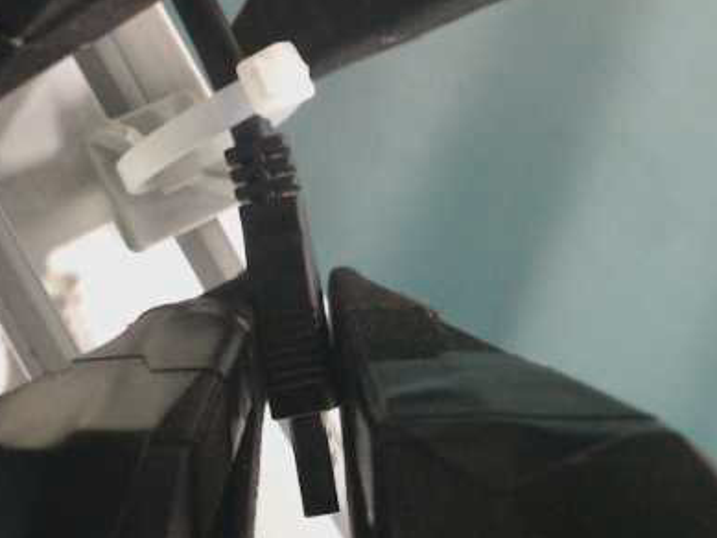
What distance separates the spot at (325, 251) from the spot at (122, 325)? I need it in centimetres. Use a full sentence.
Taking depth into account, the spot at (325, 251) and the spot at (122, 325) are 5.9 centimetres apart.

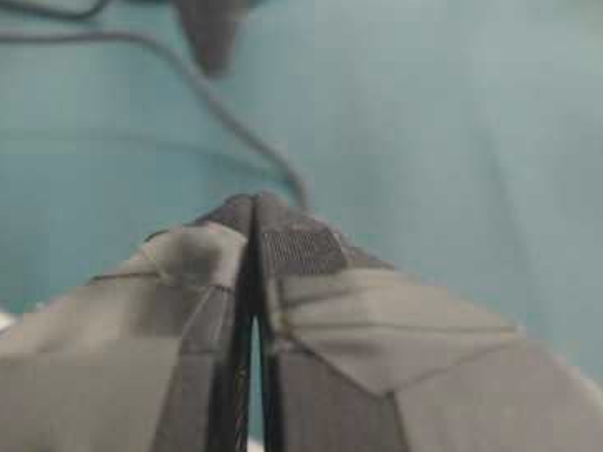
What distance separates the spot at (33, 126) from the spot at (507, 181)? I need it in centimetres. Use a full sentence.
Taking depth into account, the spot at (33, 126) and the spot at (507, 181) are 27.5 centimetres apart.

